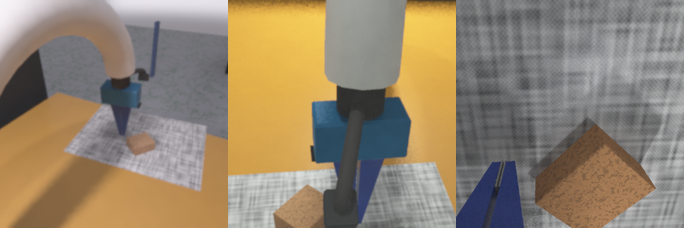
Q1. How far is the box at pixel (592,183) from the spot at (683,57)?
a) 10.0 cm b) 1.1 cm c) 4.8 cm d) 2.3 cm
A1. a)

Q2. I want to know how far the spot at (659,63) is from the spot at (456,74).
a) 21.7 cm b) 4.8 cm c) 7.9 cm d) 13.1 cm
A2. d)

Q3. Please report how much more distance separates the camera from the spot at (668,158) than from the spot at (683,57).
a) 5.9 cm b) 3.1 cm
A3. b)

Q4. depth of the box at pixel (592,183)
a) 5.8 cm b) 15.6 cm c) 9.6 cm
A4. b)

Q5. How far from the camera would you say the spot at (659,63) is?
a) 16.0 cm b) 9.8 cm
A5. a)

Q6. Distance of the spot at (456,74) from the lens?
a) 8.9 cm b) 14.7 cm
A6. b)

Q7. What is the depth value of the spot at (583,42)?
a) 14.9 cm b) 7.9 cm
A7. a)

